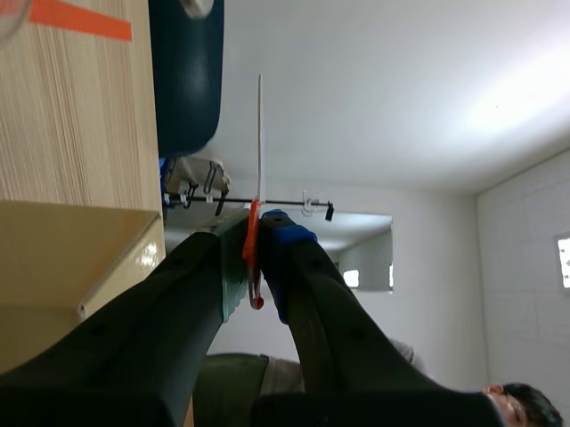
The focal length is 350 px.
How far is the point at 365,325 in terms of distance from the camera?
68 mm

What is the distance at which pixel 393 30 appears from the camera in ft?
3.84

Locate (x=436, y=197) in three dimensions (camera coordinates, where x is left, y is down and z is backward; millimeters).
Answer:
(-1087, -106, -2580)

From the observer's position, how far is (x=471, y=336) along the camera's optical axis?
2356 millimetres

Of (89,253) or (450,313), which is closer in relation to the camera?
(89,253)

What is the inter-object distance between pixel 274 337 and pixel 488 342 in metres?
1.44

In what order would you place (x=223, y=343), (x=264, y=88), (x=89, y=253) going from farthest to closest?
(x=223, y=343), (x=264, y=88), (x=89, y=253)

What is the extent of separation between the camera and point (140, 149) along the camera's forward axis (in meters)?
0.46

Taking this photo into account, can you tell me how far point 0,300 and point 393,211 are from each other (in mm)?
2584

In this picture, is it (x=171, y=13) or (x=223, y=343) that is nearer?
(x=171, y=13)

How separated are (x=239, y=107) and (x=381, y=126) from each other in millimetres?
719

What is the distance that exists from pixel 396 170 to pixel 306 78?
107.4 cm

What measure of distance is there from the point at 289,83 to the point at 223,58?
288mm

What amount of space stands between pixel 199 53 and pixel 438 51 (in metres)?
1.04

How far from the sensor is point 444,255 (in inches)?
97.91

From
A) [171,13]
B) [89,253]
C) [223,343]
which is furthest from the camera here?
[223,343]

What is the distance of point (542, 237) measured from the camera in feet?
6.31

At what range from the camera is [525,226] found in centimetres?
205.7

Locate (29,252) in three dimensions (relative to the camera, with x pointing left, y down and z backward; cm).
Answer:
(12.9, 2.0, -17.0)

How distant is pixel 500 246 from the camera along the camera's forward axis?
2267 millimetres

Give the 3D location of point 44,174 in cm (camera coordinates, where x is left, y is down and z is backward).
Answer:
(19.7, -2.9, -27.6)

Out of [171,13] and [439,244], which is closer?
[171,13]

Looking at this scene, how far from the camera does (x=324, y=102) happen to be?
160.2 cm
